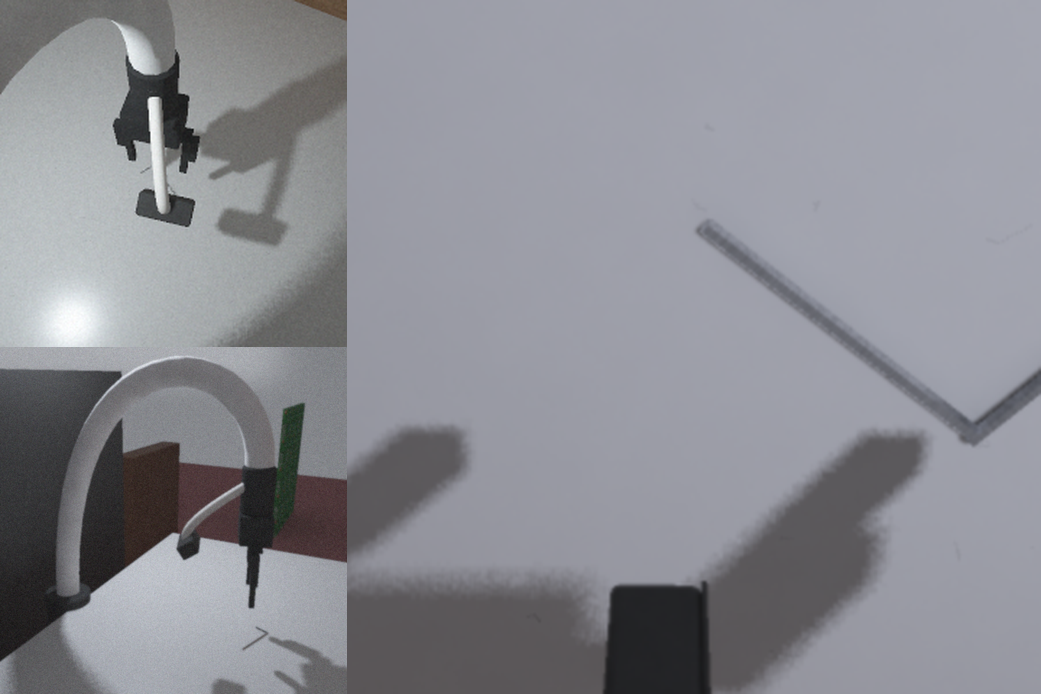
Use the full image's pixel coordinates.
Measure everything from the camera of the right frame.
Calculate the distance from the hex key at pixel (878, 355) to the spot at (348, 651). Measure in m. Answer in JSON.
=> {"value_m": 0.144}
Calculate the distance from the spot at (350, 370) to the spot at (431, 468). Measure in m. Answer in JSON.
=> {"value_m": 0.028}
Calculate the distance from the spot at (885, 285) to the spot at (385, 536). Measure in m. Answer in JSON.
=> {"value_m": 0.121}
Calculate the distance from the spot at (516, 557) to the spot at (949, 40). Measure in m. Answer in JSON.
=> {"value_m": 0.141}
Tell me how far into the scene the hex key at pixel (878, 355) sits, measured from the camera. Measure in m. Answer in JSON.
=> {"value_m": 0.210}
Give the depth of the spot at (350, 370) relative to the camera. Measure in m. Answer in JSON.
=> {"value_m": 0.212}
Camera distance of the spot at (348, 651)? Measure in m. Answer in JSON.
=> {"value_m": 0.255}
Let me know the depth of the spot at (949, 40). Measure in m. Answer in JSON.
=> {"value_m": 0.180}
